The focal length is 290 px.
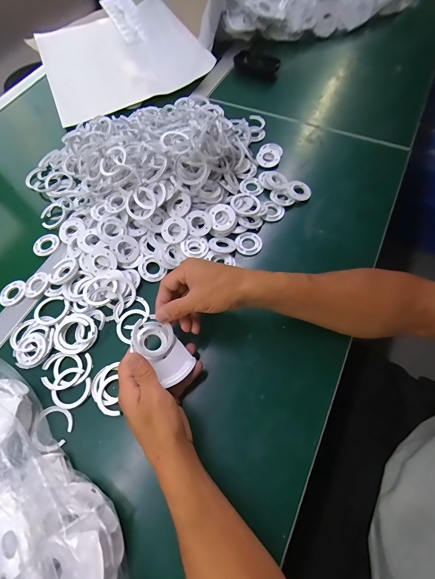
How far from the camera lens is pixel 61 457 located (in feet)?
1.11

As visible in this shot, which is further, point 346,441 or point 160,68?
point 160,68

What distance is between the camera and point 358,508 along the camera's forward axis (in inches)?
18.27

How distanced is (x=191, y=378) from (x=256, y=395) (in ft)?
0.29

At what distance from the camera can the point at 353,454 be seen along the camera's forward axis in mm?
487

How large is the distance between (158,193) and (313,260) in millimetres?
277

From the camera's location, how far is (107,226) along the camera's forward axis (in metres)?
0.47

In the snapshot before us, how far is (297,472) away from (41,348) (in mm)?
368

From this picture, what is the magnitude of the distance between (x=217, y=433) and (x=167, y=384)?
0.284 ft

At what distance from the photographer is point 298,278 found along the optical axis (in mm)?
346

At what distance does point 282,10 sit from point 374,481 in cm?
102.9

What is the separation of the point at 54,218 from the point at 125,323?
25.6 centimetres

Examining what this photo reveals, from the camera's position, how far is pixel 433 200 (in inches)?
46.39

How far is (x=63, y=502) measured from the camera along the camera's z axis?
0.956 feet

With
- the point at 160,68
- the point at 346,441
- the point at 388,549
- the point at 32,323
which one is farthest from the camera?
the point at 160,68

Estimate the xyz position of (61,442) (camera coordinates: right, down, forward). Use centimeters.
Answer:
(-19.3, 18.9, 35.6)

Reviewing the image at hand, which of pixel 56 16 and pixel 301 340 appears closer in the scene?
pixel 301 340

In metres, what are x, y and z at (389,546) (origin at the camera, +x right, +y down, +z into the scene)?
(0.187, 0.278, 0.312)

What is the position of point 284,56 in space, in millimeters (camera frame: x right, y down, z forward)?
(180, -627, 776)

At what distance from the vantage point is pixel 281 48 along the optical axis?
76.8 cm

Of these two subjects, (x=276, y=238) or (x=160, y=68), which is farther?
(x=160, y=68)

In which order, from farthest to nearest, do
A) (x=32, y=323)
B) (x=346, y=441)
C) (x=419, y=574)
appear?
(x=346, y=441) > (x=32, y=323) > (x=419, y=574)

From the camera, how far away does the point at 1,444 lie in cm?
29.6
